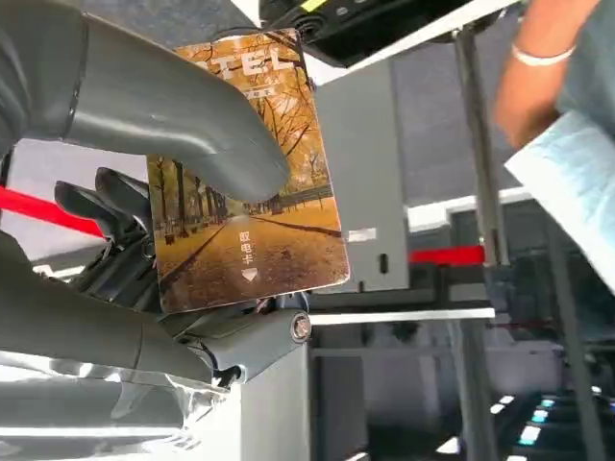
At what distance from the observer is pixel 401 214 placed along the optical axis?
0.977 m

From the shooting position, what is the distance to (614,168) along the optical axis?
0.544 m

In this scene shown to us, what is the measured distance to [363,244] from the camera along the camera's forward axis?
0.977 meters

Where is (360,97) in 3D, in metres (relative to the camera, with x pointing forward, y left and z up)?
(1.156, -0.142, 0.365)

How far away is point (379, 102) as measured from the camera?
113.0 cm

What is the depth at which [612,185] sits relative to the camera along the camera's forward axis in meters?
0.544

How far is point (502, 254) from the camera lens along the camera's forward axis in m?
1.152

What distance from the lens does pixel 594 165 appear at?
1.797ft

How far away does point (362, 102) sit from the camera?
45.20 inches

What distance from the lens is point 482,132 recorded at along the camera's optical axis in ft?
4.255
